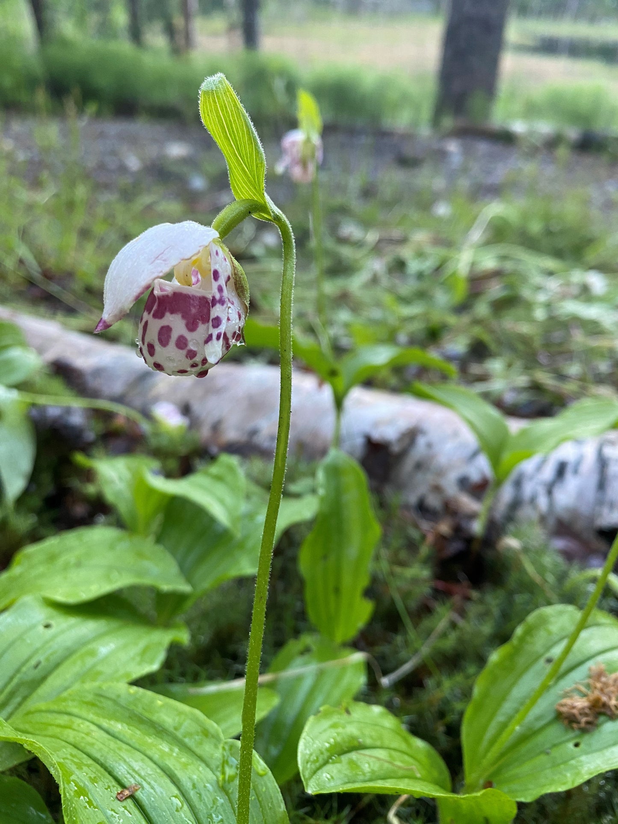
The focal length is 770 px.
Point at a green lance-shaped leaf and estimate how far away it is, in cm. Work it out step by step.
Position in the image: (340, 550)
Opposite edges: (335, 642), (344, 452)
Span in the image = sqrt((344 - 335)^2 + (642 - 452)^2) = 190 px
Actual span: about 5.7 cm
Depth = focal length * actual span / span in the image = 770 * 5.7 / 190 = 23.1 cm
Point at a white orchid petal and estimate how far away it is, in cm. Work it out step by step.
Position in the image: (149, 264)
Opposite edges: (96, 329), (199, 223)
Span in the image = sqrt((199 - 96)^2 + (329 - 223)^2) = 148 px
Actual span: about 2.8 cm
Depth = focal length * actual span / span in the image = 770 * 2.8 / 148 = 14.6 cm
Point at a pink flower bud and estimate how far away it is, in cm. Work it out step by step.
Position in the image: (300, 156)
Opposite edges: (299, 128), (300, 182)
Span in the image = sqrt((300 - 299)^2 + (182 - 128)^2) = 54 px
Actual span: about 2.3 cm
Depth = focal length * actual span / span in the image = 770 * 2.3 / 54 = 32.8 cm
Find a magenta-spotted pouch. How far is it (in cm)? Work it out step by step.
Position in the image: (180, 300)
Opposite edges: (147, 229), (210, 367)
Span in the image = sqrt((210 - 147)^2 + (367 - 229)^2) = 152 px
Actual span: about 2.9 cm
Depth = focal length * actual span / span in the image = 770 * 2.9 / 152 = 14.7 cm
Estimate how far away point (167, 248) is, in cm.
14.3
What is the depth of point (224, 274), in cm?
15.0
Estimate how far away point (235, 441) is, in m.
0.327
